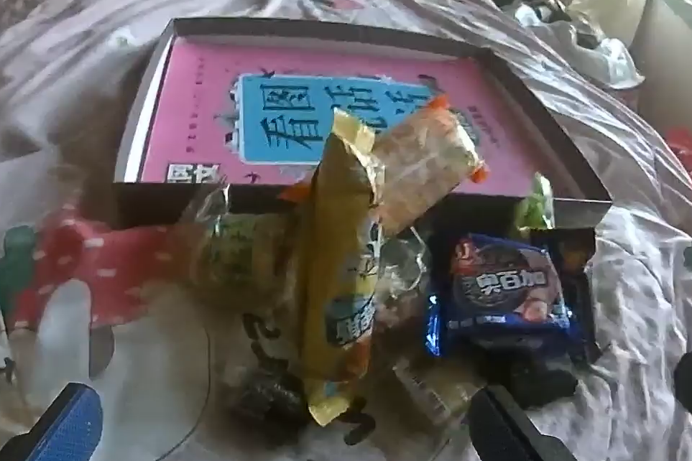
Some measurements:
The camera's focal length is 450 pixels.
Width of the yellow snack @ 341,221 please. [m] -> 0.027 meters
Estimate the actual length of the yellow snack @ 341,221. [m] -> 0.115 meters
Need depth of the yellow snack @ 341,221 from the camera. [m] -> 0.154 meters
